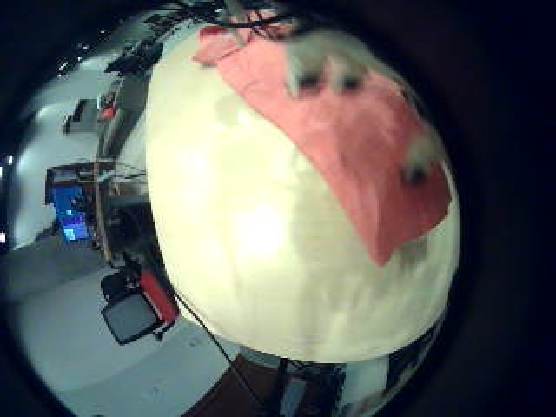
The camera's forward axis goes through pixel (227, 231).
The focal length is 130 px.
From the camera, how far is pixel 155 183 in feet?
0.715

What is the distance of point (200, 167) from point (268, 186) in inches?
3.50

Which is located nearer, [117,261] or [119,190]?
[117,261]

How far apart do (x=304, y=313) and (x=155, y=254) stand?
6.752 ft

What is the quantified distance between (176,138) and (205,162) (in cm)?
8.1

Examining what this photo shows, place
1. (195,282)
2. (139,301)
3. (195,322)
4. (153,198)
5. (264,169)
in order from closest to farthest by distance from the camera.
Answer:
(264,169), (195,282), (153,198), (195,322), (139,301)

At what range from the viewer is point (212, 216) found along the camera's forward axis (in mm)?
157

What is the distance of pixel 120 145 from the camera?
7.494ft

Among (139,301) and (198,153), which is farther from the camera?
(139,301)

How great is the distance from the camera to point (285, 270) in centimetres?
12.1

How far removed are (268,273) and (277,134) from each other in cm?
13.8

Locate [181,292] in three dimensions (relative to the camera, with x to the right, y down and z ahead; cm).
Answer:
(-9.7, 13.1, 25.1)

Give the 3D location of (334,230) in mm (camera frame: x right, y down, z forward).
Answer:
(89, -1, 89)

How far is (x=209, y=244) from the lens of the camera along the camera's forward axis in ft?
0.559

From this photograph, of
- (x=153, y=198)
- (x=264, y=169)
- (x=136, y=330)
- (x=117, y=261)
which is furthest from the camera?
(x=117, y=261)

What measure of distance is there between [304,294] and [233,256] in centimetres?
9.0

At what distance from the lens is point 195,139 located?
0.477ft

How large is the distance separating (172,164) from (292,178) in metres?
0.171

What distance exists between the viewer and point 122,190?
220.8 centimetres

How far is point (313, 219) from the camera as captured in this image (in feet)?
0.320

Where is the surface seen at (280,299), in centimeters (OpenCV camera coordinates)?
(6.0, 7.8, 13.0)

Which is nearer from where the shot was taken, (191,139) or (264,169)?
(264,169)

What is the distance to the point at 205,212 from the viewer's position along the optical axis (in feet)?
0.531
